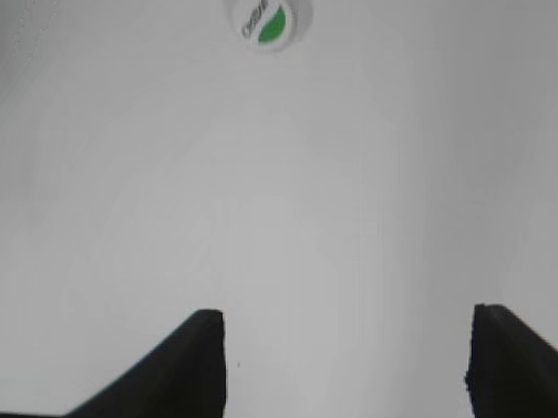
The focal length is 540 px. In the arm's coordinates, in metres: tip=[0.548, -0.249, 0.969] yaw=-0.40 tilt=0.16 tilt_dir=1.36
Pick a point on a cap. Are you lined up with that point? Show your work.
Cap: at (267, 16)
Where the gripper would land: (353, 183)
Error right in the image ≈ -0.046 m
Error up in the image ≈ 0.090 m
Image right, in the arm's axes = (cos(yaw), sin(yaw)) = (cos(-0.40), sin(-0.40)) = (0.921, -0.389)
Image up, in the arm's axes = (-sin(yaw), cos(yaw)) = (0.389, 0.921)
Move = error right * image right + error up * image up = -0.046 * (0.921, -0.389) + 0.090 * (0.389, 0.921) = (-0.007, 0.101) m
New position = tip + move = (0.548, -0.249) + (-0.007, 0.101) = (0.541, -0.148) m
Length of the move = sqrt((-0.007)^2 + 0.101^2) = 0.101 m
Lined up (within 0.02 m)? 0.101 >= 0.02, so no
